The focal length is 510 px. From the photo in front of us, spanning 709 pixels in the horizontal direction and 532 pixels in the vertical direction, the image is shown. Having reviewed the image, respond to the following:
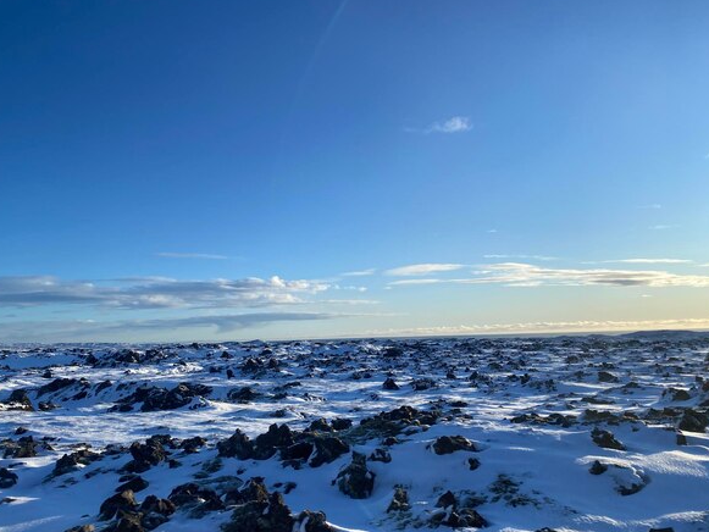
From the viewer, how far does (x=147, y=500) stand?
10326mm

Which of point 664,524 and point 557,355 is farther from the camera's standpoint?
point 557,355

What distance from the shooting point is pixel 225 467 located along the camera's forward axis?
44.1ft

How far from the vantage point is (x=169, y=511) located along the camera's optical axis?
10061mm

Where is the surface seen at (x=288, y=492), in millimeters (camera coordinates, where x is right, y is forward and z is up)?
(-1517, 11605, -5218)

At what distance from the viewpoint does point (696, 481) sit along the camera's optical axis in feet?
32.9

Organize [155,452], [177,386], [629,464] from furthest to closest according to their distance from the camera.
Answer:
1. [177,386]
2. [155,452]
3. [629,464]

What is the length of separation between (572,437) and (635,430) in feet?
6.11

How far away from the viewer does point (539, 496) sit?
10014 mm

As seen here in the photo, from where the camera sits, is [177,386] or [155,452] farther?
[177,386]

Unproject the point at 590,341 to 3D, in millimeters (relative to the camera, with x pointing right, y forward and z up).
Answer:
(34628, 75417, -11134)

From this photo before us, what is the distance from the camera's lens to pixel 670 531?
273 inches

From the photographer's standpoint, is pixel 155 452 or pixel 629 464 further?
pixel 155 452

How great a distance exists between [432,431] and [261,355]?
129 feet

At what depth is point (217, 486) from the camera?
39.5 ft

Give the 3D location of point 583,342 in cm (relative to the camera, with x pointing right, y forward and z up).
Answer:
(3176, 7100, -1065)

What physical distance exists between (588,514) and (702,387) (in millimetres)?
15046

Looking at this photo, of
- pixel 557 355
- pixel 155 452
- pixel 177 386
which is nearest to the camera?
pixel 155 452

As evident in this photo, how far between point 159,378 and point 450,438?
88.3 feet

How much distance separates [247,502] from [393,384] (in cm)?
2010

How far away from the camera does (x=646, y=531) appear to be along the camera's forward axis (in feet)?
27.6

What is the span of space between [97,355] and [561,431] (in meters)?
52.7

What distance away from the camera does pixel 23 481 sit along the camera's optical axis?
13.4 meters
